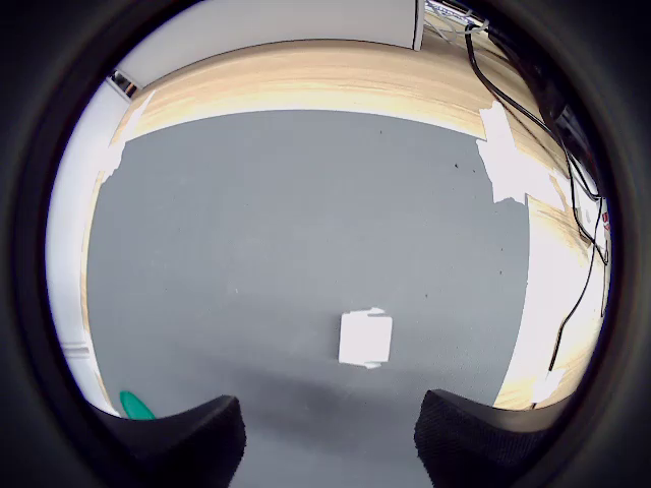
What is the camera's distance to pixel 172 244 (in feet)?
0.529

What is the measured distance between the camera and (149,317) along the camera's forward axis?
0.518ft

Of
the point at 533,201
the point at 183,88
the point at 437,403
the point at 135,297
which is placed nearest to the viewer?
the point at 437,403

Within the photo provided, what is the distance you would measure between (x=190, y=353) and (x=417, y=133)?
196 millimetres

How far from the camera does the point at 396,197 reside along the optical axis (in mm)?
148

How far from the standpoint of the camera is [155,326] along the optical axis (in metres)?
0.156

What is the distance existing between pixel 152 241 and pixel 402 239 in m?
0.164

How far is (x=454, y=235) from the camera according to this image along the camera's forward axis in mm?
142

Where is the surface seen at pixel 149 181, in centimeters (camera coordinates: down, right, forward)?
(-5.6, -14.2, 17.3)

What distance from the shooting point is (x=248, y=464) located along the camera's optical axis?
0.446ft

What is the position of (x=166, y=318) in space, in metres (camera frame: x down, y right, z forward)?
(0.045, -0.108, 0.156)

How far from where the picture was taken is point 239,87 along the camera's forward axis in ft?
0.571

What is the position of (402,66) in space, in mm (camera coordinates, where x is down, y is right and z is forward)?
(-142, 56, 161)

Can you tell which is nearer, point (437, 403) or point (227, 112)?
point (437, 403)

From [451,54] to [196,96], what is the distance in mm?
234

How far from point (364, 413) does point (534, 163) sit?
20.9 centimetres

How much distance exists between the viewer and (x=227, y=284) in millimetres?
153

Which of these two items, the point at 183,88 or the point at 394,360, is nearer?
the point at 394,360

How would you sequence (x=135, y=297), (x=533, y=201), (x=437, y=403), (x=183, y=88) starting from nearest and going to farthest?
(x=437, y=403) → (x=533, y=201) → (x=135, y=297) → (x=183, y=88)

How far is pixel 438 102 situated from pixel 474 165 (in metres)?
0.053

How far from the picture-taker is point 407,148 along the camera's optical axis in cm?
15.1

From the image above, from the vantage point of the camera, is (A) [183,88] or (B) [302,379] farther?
(A) [183,88]

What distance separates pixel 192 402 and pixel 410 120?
9.37 inches
